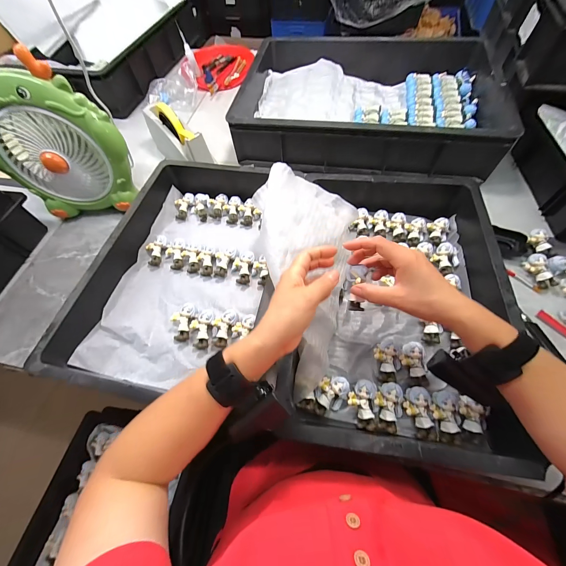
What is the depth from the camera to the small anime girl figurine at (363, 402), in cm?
37.3
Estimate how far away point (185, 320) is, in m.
0.429
